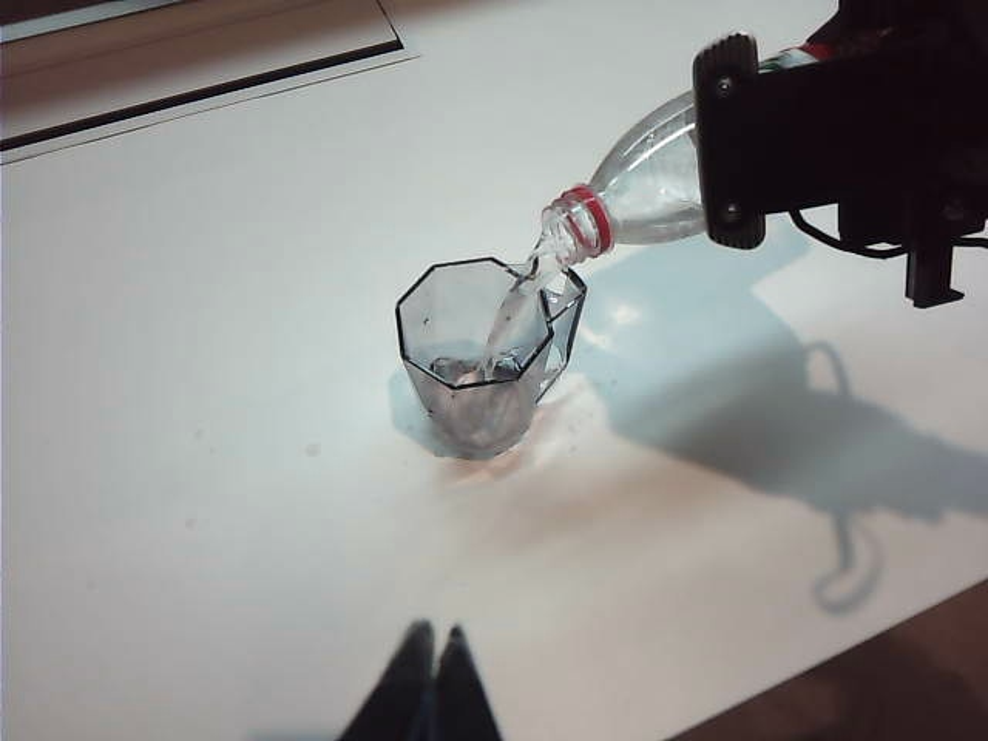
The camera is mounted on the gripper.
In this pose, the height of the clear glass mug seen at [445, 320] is 10.3 centimetres.
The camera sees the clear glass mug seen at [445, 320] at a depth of 39.7 centimetres.
